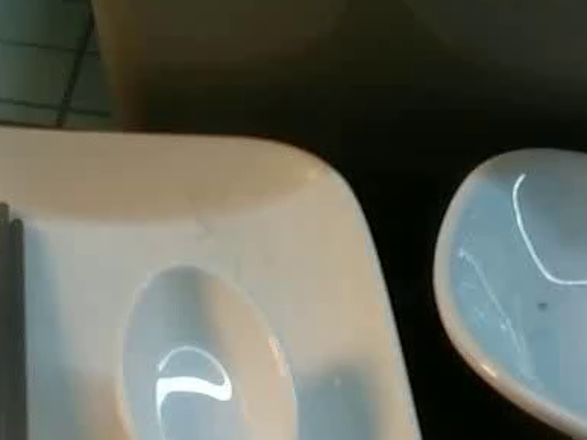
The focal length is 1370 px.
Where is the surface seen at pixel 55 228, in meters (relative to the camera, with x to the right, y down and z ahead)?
(-0.066, 0.002, 0.380)

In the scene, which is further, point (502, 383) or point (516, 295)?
point (516, 295)

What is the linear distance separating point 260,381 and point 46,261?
7.2 centimetres

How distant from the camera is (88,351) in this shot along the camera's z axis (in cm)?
34.2

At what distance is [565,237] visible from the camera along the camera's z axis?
0.396m

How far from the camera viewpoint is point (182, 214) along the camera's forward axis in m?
0.385

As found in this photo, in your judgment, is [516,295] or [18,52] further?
[18,52]

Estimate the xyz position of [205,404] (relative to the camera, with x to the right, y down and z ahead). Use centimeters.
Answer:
(-2.1, 4.5, 33.3)

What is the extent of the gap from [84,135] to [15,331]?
0.234 ft

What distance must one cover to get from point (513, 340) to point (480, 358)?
41 mm

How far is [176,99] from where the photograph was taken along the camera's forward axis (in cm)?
40.3

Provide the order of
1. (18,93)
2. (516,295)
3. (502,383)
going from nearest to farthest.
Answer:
(502,383)
(516,295)
(18,93)

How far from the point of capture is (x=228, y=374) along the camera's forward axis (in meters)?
0.341

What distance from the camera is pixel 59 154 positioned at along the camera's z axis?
0.388 metres

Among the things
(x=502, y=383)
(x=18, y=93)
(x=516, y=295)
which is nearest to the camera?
(x=502, y=383)

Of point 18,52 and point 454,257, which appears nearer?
point 454,257

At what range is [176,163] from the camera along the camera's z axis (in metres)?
0.388

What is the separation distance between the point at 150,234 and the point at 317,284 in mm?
51

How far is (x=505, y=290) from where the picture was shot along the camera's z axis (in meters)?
0.374

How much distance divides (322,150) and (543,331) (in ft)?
0.298

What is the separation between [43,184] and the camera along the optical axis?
38.5 cm

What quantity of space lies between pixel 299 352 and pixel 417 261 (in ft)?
0.198

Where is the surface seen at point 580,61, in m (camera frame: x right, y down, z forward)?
(0.082, -0.045, 0.395)
